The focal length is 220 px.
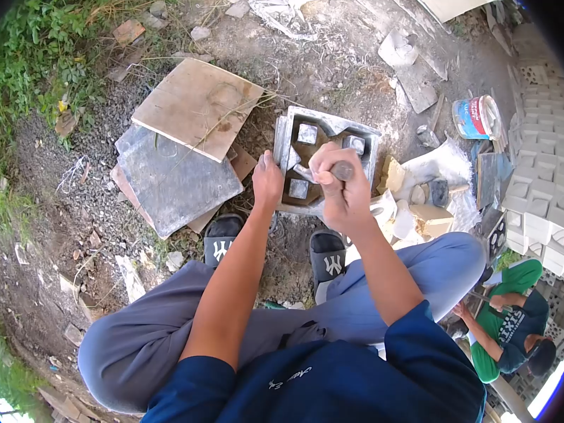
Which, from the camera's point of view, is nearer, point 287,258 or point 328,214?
point 328,214

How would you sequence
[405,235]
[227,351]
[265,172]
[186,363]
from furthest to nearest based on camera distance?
1. [405,235]
2. [265,172]
3. [227,351]
4. [186,363]

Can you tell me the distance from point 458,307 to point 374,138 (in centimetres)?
105.5

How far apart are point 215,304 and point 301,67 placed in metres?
0.622

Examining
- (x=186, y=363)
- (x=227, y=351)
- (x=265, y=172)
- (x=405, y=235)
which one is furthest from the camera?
(x=405, y=235)

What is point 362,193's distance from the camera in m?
0.235

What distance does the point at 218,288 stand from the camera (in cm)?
28.7

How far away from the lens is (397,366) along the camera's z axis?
7.78 inches

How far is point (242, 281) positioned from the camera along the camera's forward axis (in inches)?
12.24

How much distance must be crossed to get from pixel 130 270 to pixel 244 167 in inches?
18.92

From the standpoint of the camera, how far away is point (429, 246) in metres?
0.398

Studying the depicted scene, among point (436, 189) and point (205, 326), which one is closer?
point (205, 326)

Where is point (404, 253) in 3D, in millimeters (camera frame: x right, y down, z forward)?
(283, 93, 438)

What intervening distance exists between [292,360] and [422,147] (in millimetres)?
767

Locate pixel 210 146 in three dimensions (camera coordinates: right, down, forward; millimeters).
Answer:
(-148, -137, 425)

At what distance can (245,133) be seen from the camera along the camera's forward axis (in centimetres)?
54.4

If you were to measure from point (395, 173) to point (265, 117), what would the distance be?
0.427 m

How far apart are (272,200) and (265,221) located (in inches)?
1.87

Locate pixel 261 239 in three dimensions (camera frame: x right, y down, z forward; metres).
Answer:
(-0.036, 0.049, 0.379)

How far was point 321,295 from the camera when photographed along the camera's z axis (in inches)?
23.95

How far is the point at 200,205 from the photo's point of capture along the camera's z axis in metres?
0.491

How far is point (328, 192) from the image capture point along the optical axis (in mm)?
247
